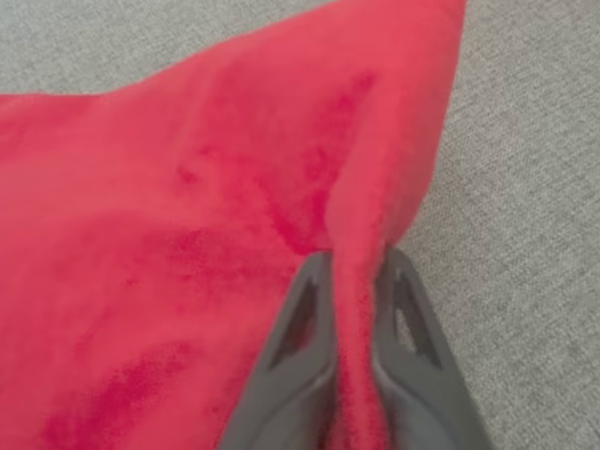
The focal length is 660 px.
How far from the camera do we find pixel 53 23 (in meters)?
0.27

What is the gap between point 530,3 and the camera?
0.22 meters

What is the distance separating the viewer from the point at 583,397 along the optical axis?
0.444 feet

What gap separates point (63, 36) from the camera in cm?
26.5

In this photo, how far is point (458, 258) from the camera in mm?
161

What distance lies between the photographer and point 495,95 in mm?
192

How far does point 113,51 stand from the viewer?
0.811 ft

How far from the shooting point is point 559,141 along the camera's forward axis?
6.96 inches

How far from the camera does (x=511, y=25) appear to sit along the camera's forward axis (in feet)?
0.69
